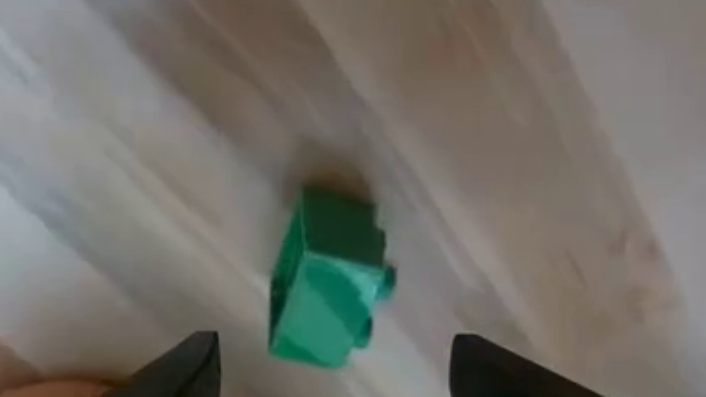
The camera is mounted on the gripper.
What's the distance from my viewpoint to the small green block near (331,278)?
13.9 cm

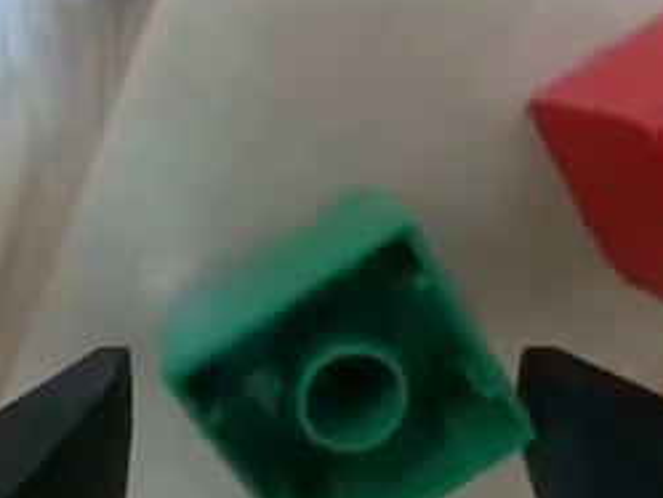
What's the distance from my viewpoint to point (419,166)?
12.0 cm

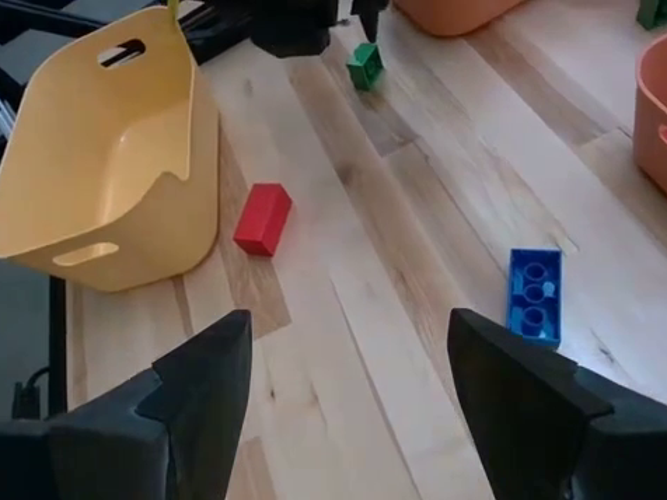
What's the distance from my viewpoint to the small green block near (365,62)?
45.7 cm

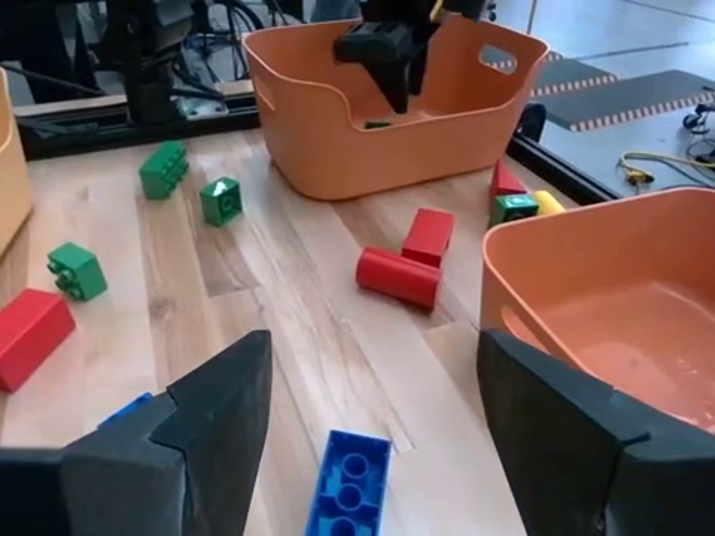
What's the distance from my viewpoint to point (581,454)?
7.0 cm

